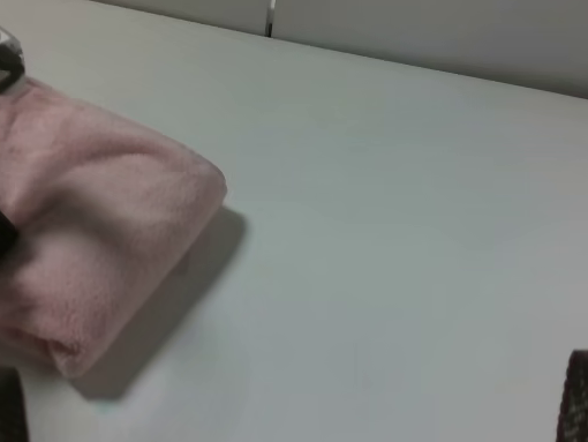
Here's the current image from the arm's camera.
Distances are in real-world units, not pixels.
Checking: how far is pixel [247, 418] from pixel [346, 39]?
around 42 cm
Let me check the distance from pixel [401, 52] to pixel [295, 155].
around 20 cm
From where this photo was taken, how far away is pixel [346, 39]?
around 69 cm
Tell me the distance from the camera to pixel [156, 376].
around 41 cm
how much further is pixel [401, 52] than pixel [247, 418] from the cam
around 30 cm
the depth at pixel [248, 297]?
around 46 cm
